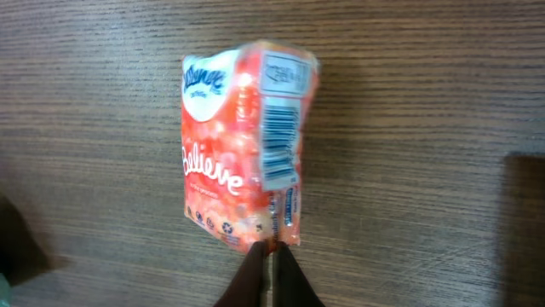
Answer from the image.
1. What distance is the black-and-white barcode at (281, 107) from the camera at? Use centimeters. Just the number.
8.8
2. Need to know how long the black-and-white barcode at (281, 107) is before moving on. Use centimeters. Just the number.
3.0
